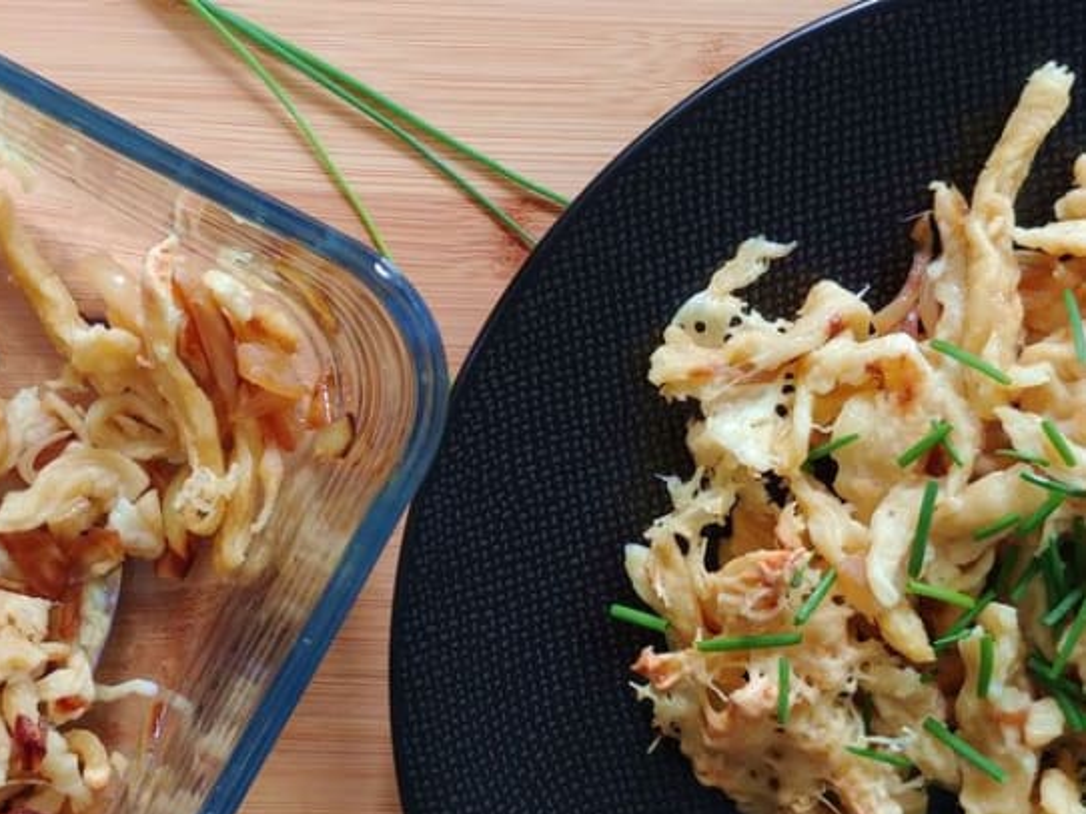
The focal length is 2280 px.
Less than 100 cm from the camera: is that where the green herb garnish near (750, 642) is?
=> yep
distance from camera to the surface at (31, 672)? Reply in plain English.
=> It's about 50.3 cm away.
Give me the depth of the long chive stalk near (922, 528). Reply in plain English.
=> Maybe 49.5 cm.
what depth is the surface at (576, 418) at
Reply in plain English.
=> The depth is 52.1 cm.
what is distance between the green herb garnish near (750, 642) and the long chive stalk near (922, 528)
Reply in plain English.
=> About 4.5 cm.
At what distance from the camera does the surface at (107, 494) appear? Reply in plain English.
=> It's 50.6 cm away.
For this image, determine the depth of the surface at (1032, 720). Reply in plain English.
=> Somewhere near 50.4 cm.
